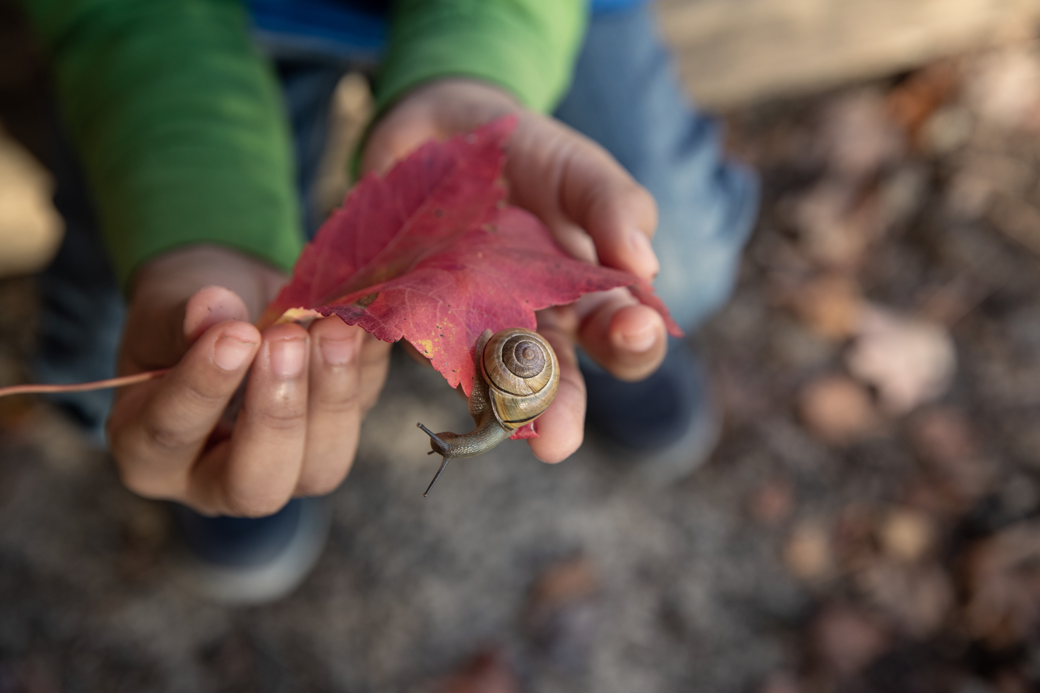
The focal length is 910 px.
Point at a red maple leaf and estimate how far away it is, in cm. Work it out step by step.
Location: (443, 257)
Opposite edges: (296, 263), (649, 285)
Size in pixels = √((649 - 296)² + (285 - 263)²) = 354 px
True size ≈ 8.7 cm
Distance from the camera = focal length × true size / size in pixels = 910 × 8.7 / 354 = 22.4 cm
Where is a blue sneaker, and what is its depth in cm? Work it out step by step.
Location: (251, 552)
Opposite edges: (174, 568), (328, 535)
Size in pixels = √((328 - 174)² + (568 - 535)²) = 157 px
True size ≈ 7.3 cm
Distance from the camera = focal length × true size / size in pixels = 910 × 7.3 / 157 = 42.3 cm
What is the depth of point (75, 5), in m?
0.330
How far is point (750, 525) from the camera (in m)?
0.443
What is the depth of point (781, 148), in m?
0.536
